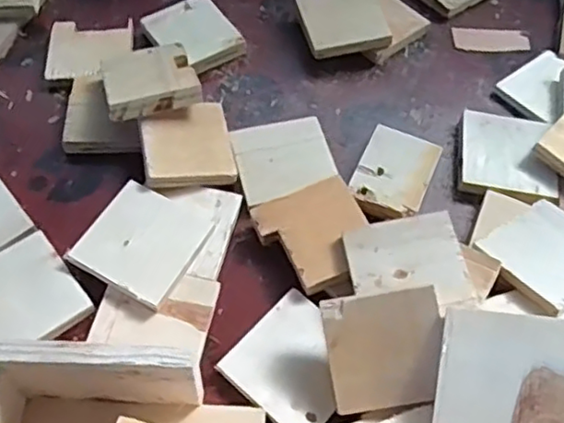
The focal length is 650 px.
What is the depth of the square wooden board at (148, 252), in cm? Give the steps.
Opposite edges: (181, 200), (124, 293)
Actual size ≈ 9.3 cm
Size in pixels = sqrt((181 - 124)^2 + (293 - 200)^2) = 109 px
Distance from the camera = focal length * actual size / size in pixels = 650 * 9.3 / 109 = 55.5 cm
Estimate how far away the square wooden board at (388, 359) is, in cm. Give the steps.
Opposite edges: (328, 358), (442, 339)
Actual size ≈ 8.5 cm
Size in pixels = sqrt((442 - 328)^2 + (358 - 339)^2) = 116 px
Distance from the camera = focal length * actual size / size in pixels = 650 * 8.5 / 116 = 47.6 cm
